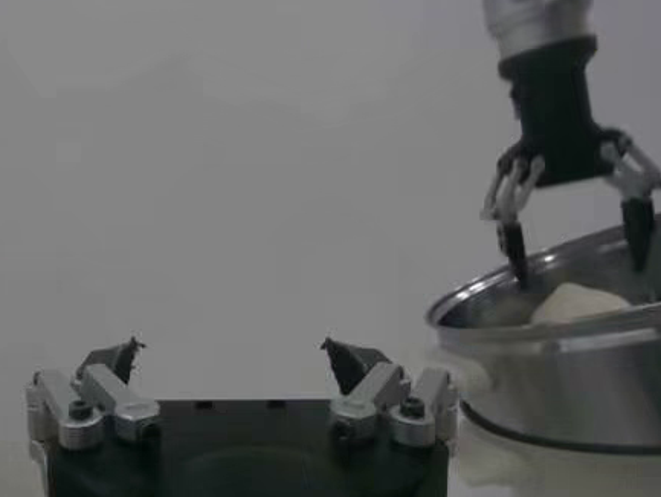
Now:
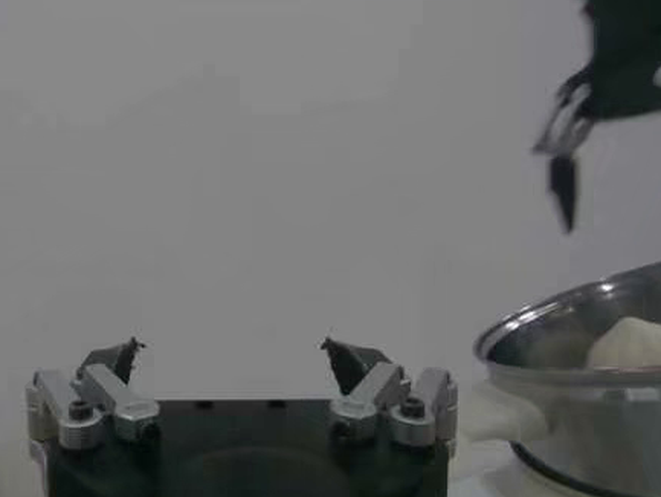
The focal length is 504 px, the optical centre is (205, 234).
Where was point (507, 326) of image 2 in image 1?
[458, 296]
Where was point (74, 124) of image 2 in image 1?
[32, 109]
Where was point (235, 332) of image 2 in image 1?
[199, 315]
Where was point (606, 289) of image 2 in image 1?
[548, 260]
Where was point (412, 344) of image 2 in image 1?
[372, 321]
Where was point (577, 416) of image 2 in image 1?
[517, 370]
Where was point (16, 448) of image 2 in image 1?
out of view
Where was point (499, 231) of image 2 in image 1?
[452, 210]
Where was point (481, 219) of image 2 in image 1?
[435, 199]
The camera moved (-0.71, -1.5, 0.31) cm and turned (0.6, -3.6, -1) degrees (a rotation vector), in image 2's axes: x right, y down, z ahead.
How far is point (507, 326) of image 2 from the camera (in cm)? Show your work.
In image 1: (458, 296)
Lens distortion: small
Without the rotation = (458, 296) rotated by (-0.6, 3.6, 1) degrees = (498, 308)
Shift in y = 308 - 326 = -18 px
Pixels from centre = 308 - 234 = 74 px
Depth = (focal length * move down - pixels from centre * move ahead) / shift = (504 * (-1.5) - 74 * 0.31) / (-18) = (-756 - 22.94) / (-18) = -778.94 / (-18) = 43.3 cm
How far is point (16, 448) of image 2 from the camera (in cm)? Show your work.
In image 1: out of view, so can't triangulate
Estimated depth ≈ 66.3 cm
